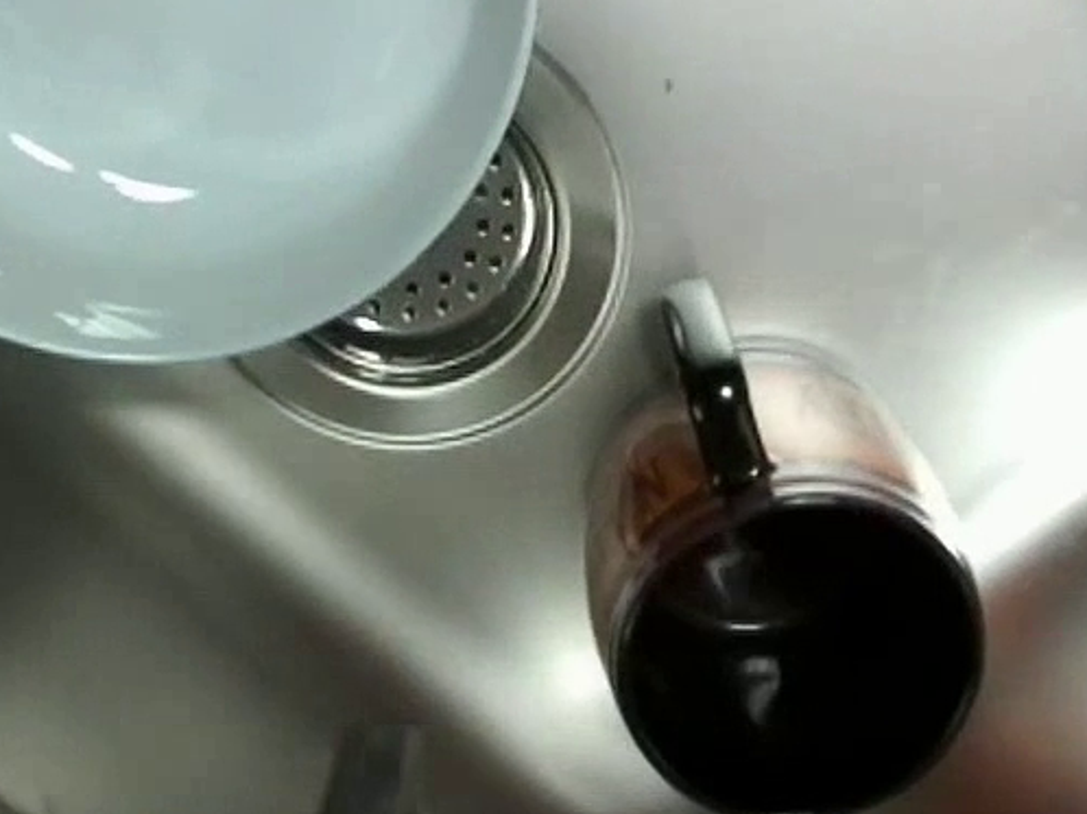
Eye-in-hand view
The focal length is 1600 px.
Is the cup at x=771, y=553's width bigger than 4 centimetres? yep
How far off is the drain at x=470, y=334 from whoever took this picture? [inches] That's 17.3 inches.
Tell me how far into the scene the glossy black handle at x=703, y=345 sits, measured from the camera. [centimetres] It's 42.3 centimetres away.
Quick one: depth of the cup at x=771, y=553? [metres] 0.388 metres or so.
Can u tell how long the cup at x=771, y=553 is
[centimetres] 14.7 centimetres or so.
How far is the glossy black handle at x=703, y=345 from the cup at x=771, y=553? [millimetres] Roughly 68 millimetres.
